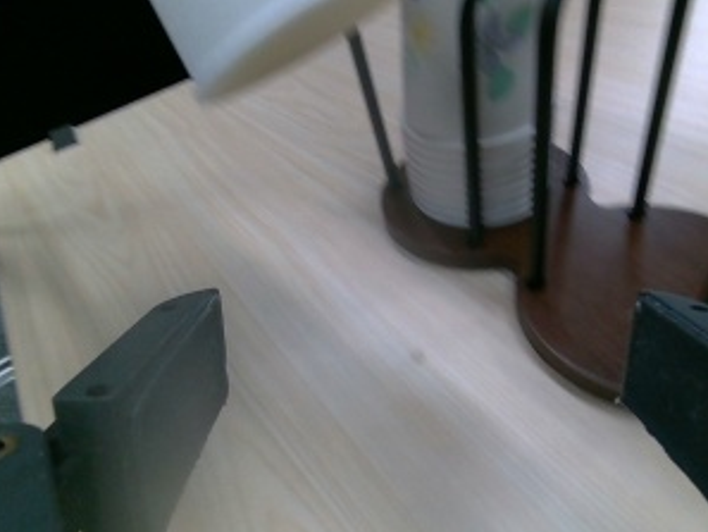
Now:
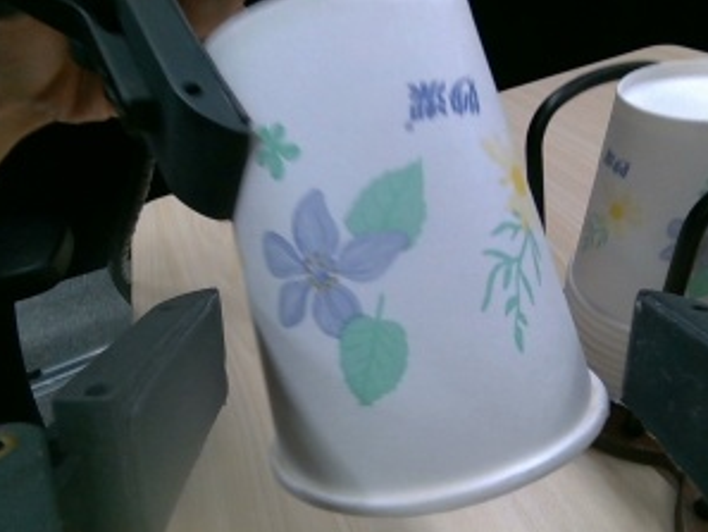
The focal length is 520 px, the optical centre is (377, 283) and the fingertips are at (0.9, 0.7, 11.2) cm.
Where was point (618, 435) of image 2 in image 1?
[462, 249]
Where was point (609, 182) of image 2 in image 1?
[408, 10]
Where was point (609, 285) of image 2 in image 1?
[426, 108]
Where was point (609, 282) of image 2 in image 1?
[426, 105]
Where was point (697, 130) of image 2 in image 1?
out of view
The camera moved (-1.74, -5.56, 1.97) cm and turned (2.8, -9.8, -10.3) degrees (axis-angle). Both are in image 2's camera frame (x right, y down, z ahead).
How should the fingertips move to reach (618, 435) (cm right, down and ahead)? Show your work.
In image 1: (462, 249)
Lens distortion: small
Corrected for the turn = (462, 249) rotated by (-2.8, 9.8, 10.3) degrees = (559, 298)
Disparity in y = 298 - 435 = -137 px
Pixels from centre = 298 - 283 = 15 px
Depth = (focal length * move down - pixels from centre * move ahead) / disparity = (520 * (-5.56) - 15 * 1.97) / (-137) = (-2891.2 - 29.55) / (-137) = -2920.75 / (-137) = 21.3 cm
Right of the camera = (x - centre x) * depth / focal length = (618 - 377) * 21.3 / 520 = 9.9 cm
Down from the camera = (y - centre y) * depth / focal length = (435 - 283) * 21.3 / 520 = 6.2 cm
From the fingertips = (right, down, depth) - fingertips = (9.9, 6.2, 21.3) - (0.9, 0.7, 11.2) = (9.0, 5.5, 10.1) cm
Is that point where the fingertips would close? no
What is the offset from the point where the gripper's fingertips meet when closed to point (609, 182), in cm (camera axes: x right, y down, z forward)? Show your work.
In image 1: (408, 10)
Lens distortion: small
Corrected for the turn = (408, 10) rotated by (-2.8, 9.8, 10.3) degrees = (544, 51)
Disparity in y = 51 - 182 = -131 px
Pixels from centre = 51 - 283 = -232 px
Depth = (focal length * move down - pixels from centre * move ahead) / disparity = (520 * (-5.56) - (-232) * 1.97) / (-131) = (-2891.2 - (-457.04)) / (-131) = -2434.16 / (-131) = 18.6 cm
Right of the camera = (x - centre x) * depth / focal length = (609 - 377) * 18.6 / 520 = 8.3 cm
Down from the camera = (y - centre y) * depth / focal length = (182 - 283) * 18.6 / 520 = -3.6 cm
From the fingertips = (right, down, depth) - fingertips = (8.3, -3.6, 18.6) - (0.9, 0.7, 11.2) = (7.4, -4.3, 7.4) cm
Is that point where the fingertips would close? no
